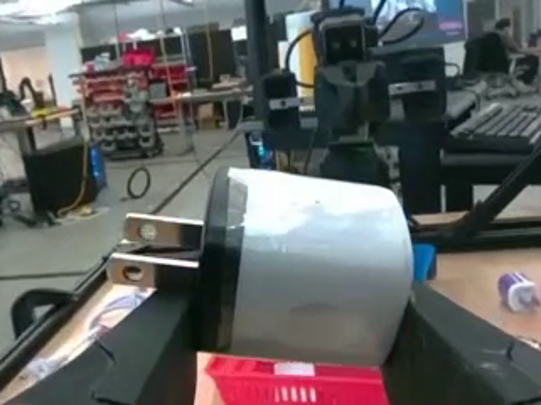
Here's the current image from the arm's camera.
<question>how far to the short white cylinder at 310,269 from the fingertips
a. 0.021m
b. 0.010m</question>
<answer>a</answer>
